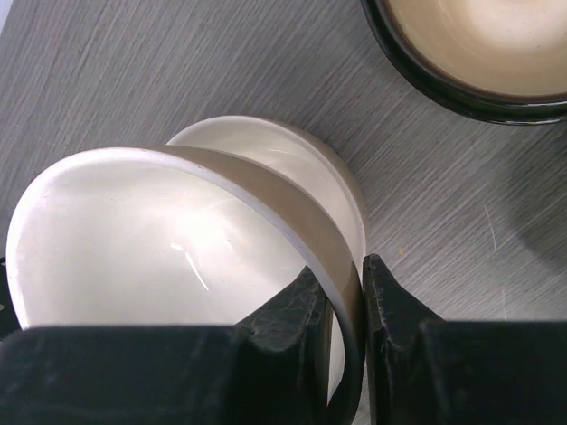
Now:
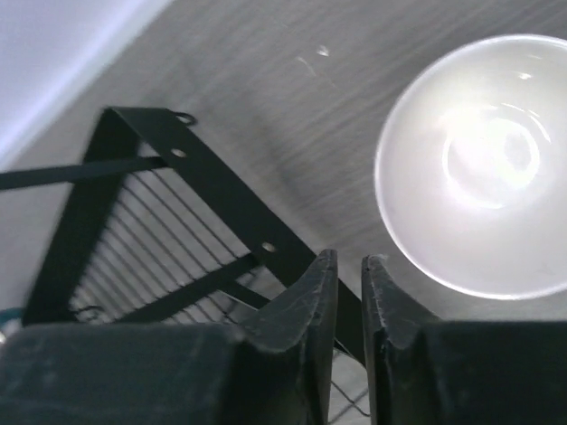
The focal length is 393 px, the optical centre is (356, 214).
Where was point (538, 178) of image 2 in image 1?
hidden
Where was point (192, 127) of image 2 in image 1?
hidden
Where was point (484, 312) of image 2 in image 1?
hidden
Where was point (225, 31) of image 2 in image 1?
[16, 167]
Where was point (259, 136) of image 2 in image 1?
hidden
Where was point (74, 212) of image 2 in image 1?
out of view
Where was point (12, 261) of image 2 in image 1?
out of view
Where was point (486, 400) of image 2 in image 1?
on the gripper
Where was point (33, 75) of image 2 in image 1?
out of view
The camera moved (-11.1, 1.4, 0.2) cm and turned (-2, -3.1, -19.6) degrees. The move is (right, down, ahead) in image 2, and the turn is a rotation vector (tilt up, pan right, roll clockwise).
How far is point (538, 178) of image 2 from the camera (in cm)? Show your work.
Same point in image 1: hidden, so can't triangulate
Depth by eye ≈ 21.8 cm
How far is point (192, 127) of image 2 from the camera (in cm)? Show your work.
Same point in image 1: hidden, so can't triangulate
Depth by eye ≈ 33.2 cm
